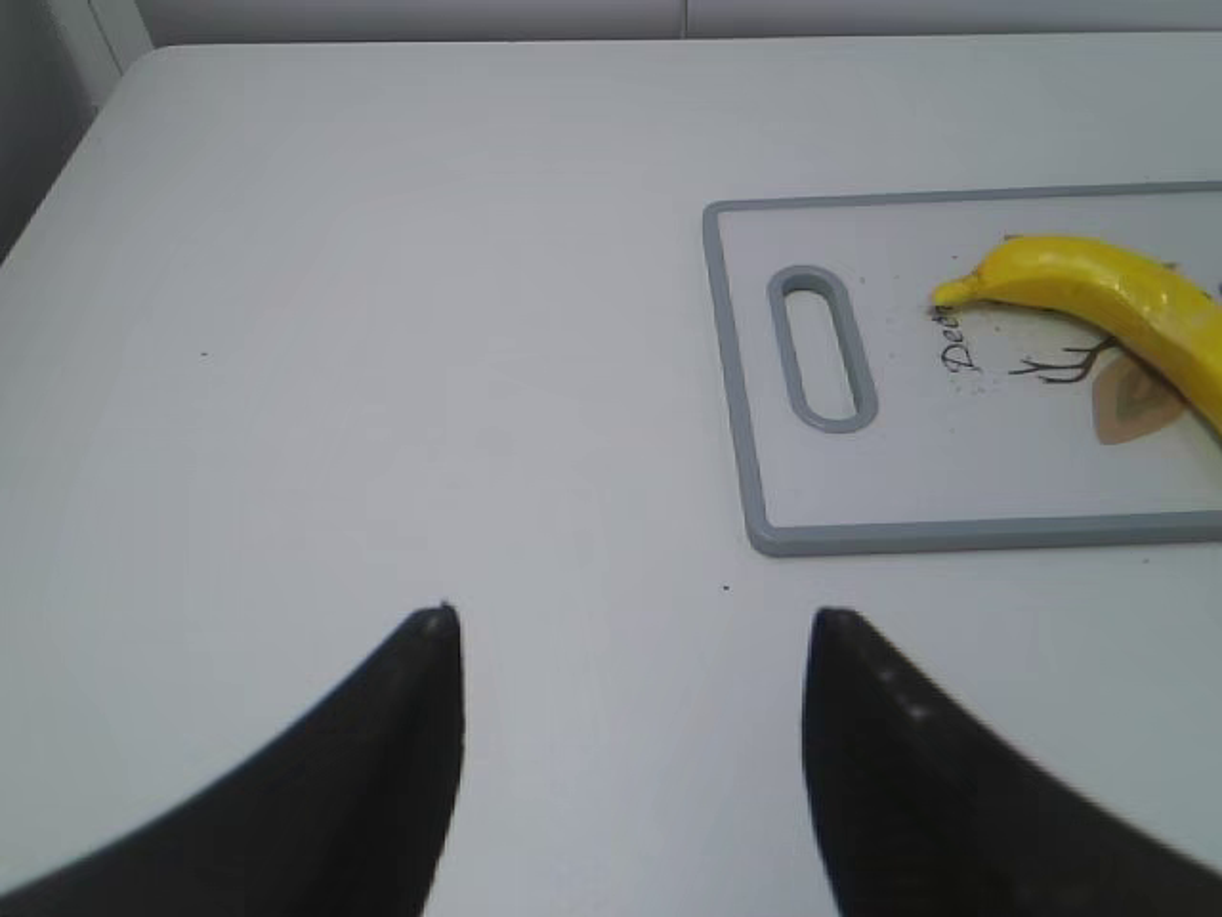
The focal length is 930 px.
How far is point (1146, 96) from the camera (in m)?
0.59
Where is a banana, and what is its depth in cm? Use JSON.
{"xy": [1104, 285], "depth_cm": 43.8}
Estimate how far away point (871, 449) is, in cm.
41.5
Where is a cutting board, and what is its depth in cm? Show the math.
Location: (990, 425)
Endpoints: (725, 379), (1141, 364)
Size in the image = sqrt((1141 - 725)^2 + (379 - 364)^2) = 416 px
Actual size: about 19.5 cm
Distance from the camera = focal length * actual size / size in the image = 930 * 19.5 / 416 = 43.6 cm
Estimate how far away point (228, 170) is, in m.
0.56
